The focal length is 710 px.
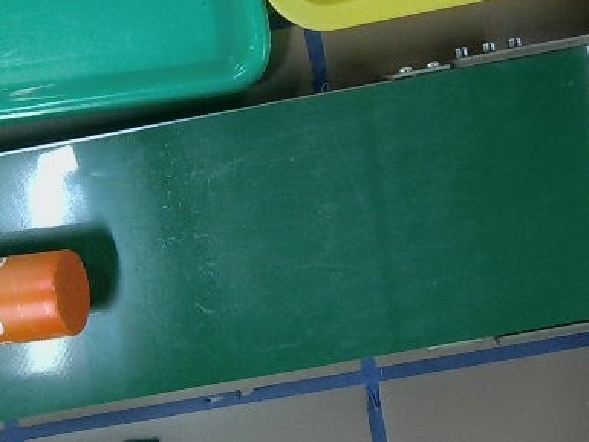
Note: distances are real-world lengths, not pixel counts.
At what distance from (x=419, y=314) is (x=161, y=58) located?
0.218 m

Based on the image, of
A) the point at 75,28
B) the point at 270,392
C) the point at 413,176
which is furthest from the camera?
the point at 270,392

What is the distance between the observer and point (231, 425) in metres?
0.486

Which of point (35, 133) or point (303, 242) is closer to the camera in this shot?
point (303, 242)

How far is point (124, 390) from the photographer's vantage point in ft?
1.337

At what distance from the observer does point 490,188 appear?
0.378 metres

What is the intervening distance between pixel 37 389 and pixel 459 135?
0.274m

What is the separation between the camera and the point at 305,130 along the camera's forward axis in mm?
376

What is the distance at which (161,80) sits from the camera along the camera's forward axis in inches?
16.71

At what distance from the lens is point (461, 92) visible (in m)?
0.368

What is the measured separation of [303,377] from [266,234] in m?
0.132

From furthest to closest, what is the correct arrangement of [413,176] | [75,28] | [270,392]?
[270,392] > [75,28] > [413,176]

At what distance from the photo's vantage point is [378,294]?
1.283 feet

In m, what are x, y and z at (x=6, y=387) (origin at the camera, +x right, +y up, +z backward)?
(-0.162, -0.094, -0.410)

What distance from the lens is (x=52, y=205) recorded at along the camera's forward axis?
1.280 ft

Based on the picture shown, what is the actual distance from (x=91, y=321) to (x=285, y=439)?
0.165 m

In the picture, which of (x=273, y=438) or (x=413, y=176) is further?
(x=273, y=438)

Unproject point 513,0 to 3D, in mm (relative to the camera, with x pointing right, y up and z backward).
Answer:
(133, 134, -423)

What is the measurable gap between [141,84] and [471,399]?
0.296m

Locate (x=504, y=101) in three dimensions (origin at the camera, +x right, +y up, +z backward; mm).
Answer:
(110, 63, -368)

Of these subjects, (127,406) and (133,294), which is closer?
(133,294)

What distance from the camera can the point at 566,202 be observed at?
37.8 centimetres

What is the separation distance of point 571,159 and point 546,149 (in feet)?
0.048
